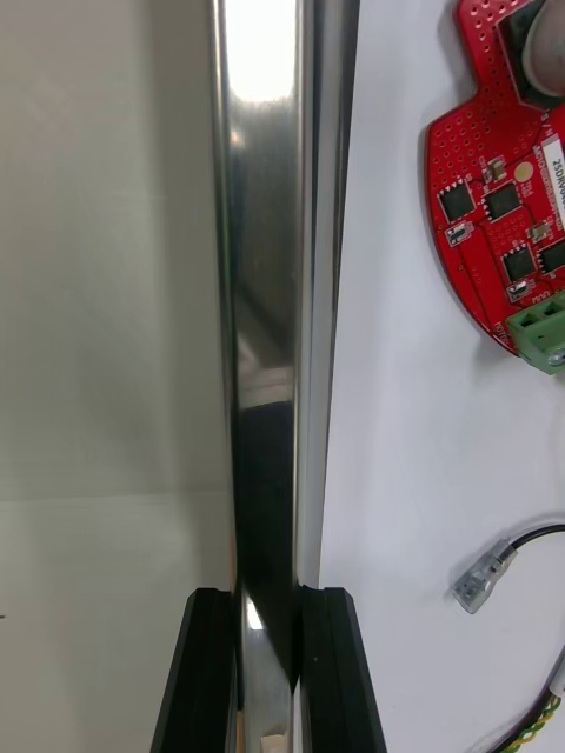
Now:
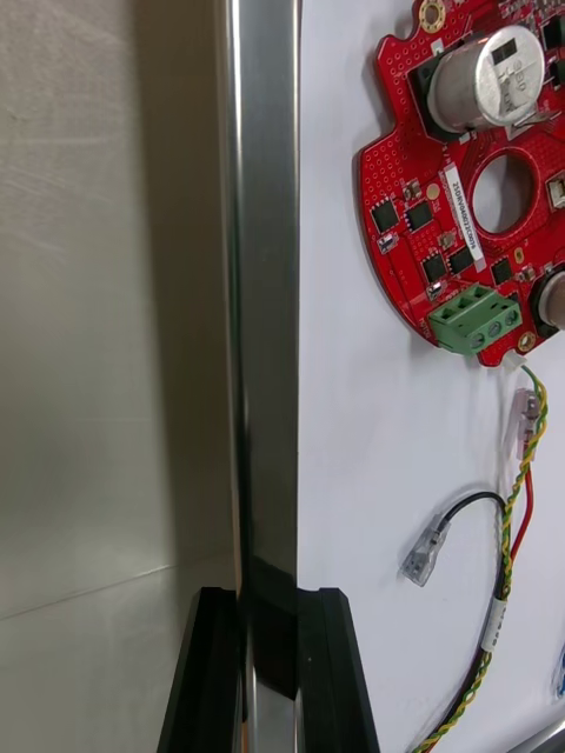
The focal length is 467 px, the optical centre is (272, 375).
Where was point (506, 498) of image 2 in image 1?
out of view
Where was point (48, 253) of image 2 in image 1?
out of view
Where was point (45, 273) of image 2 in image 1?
out of view
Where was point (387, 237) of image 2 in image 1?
moved
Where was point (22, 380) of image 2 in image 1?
out of view
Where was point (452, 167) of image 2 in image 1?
moved
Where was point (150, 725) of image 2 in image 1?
out of view
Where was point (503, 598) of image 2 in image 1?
out of view
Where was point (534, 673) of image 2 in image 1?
out of view
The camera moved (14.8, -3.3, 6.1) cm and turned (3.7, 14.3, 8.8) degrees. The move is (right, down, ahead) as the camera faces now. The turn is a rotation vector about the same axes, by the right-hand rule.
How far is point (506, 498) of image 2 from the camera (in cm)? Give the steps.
Same point in image 1: out of view, so can't triangulate
Depth ≈ 16.9 cm
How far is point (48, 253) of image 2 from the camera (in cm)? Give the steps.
Same point in image 1: out of view, so can't triangulate
Depth ≈ 8.4 cm
